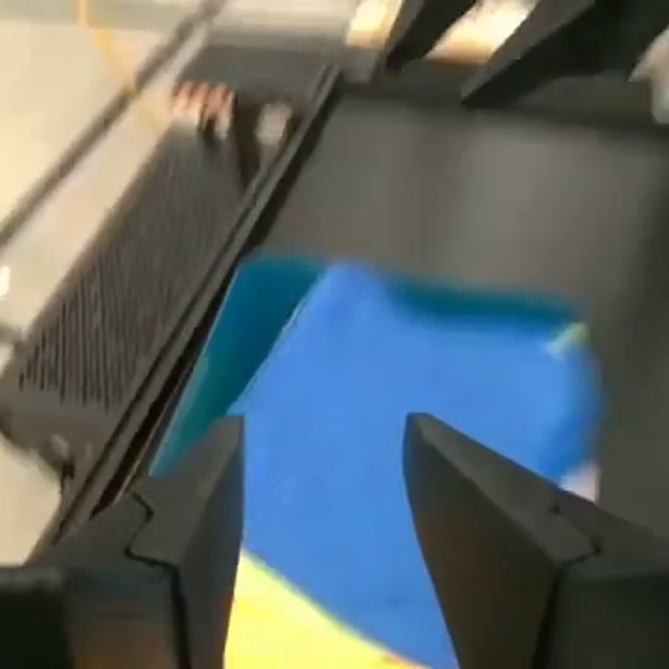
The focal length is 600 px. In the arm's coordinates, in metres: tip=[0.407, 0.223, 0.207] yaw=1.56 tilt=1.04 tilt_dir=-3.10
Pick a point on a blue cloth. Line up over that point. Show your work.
Blue cloth: pixel (376, 359)
Spot straight below the gripper: (337, 628)
Gap right in the image ≈ 0.026 m
Gap up in the image ≈ 0.114 m
Image right, in the arm's axes = (cos(yaw), sin(yaw)) = (cos(1.56), sin(1.56)) = (0.011, 1.000)
Image up, in the arm's axes = (-sin(yaw), cos(yaw)) = (-1.000, 0.011)
Move = gap right * image right + gap up * image up = 0.026 * (0.011, 1.000) + 0.114 * (-1.000, 0.011) = (-0.114, 0.027) m
Goal = tip + move = (0.407, 0.223) + (-0.114, 0.027) = (0.293, 0.250) m
Distance to move = sqrt((-0.114)^2 + 0.027^2) = 0.117 m
Lined up before the move (within 0.02 m)? 0.117 >= 0.02, so no
